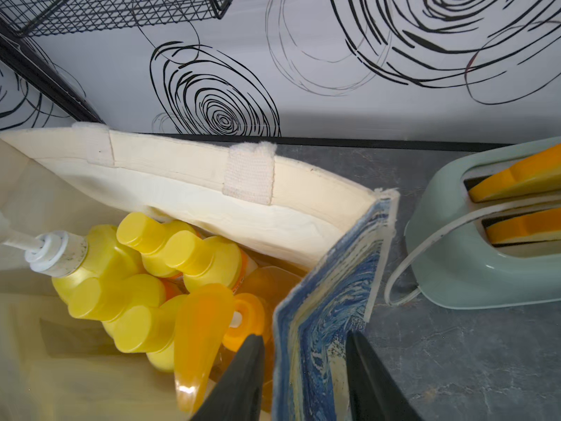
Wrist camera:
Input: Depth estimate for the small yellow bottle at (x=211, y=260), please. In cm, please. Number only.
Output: 19.4
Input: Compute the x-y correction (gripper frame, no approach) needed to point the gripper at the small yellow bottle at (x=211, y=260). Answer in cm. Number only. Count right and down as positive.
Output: (-7.8, 3.4)
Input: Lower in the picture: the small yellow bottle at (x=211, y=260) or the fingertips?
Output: the fingertips
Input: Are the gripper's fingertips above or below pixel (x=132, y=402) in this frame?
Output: above
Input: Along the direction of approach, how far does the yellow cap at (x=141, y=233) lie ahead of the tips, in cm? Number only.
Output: 10.0
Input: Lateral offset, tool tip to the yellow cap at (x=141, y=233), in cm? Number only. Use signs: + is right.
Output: -13.3
